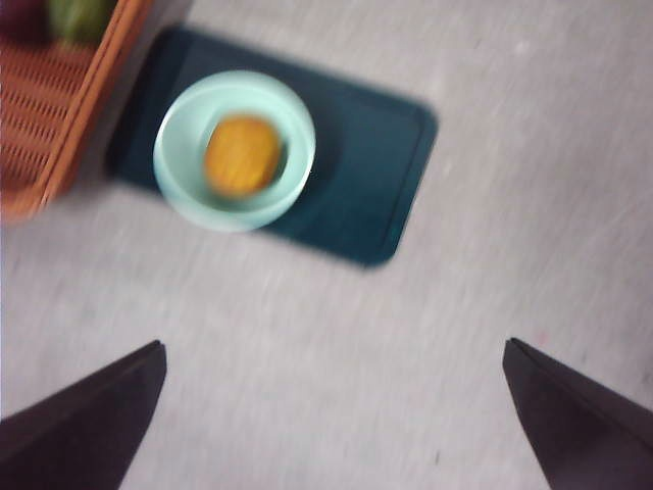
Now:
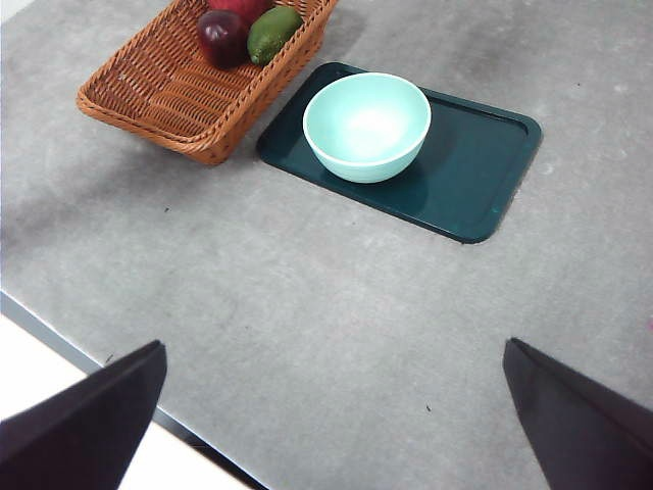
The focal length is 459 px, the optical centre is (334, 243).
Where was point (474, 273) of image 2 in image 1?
[379, 303]
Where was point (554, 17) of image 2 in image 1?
out of view
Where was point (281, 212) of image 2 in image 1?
[159, 254]
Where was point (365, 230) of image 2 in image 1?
[261, 265]
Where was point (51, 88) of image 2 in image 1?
out of view
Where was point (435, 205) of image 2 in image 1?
[331, 232]
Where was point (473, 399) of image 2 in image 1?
[386, 437]
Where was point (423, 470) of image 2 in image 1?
out of view
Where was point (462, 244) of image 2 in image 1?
[364, 272]
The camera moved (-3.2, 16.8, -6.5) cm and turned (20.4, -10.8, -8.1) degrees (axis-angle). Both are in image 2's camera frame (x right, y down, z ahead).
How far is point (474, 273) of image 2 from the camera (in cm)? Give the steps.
Match in image 1: (379, 303)
Lens distortion: small
Without the rotation = (379, 303) rotated by (-20.4, 10.8, 8.1) degrees = (458, 506)
Shift in y = 506 - 273 = 233 px
Pixels from centre = 506 - 243 = 263 px
Depth = (focal length * move down - pixels from centre * move ahead) / shift = (459 * 16.8 - 263 * (-6.5)) / 233 = (7711.2 - (-1709.5)) / 233 = 9420.7 / 233 = 40.4 cm
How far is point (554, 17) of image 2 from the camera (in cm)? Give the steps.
Match in image 1: out of view, so can't triangulate
Estimated depth ~ 56.0 cm
